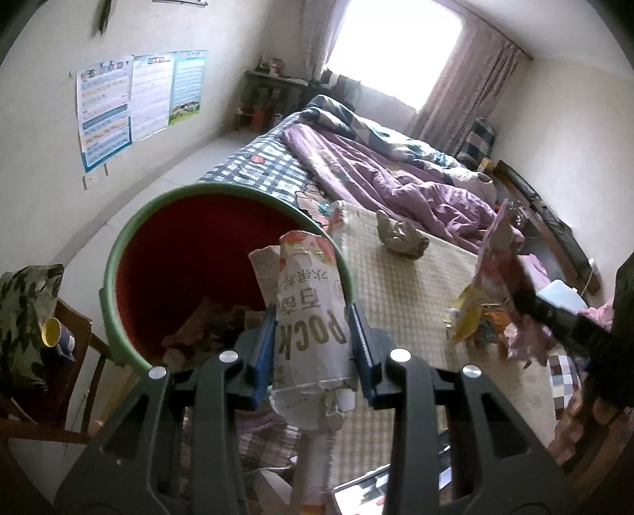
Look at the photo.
Between the white Pocky wrapper near (309,309) and the purple quilt near (396,178), the more distant from the lens is the purple quilt.
The distance of the purple quilt near (396,178) from the white Pocky wrapper near (309,309) is about 144.7 centimetres.
Seen from the camera, the green bin near (131,234) lies at a depth of 18.5 centimetres.
The breadth of the white Pocky wrapper near (309,309) is about 3.2 centimetres.
